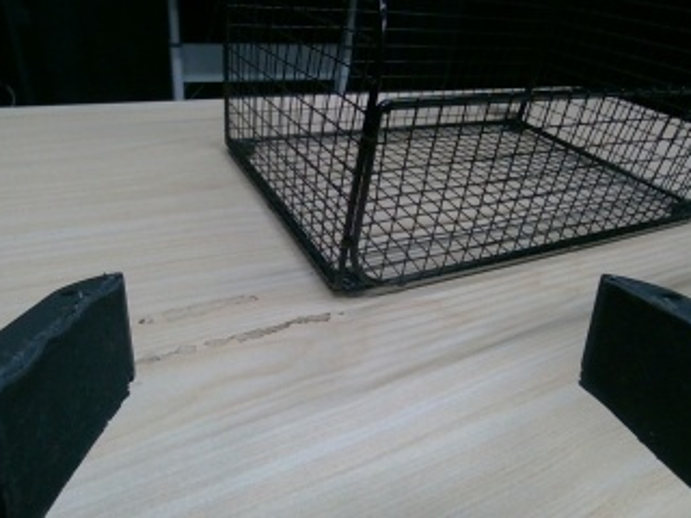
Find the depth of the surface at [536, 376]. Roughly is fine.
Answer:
around 0.21 meters
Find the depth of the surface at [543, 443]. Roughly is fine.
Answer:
around 0.18 meters
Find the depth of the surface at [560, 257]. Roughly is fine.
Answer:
around 0.30 meters
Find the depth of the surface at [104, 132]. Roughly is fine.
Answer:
around 0.38 meters
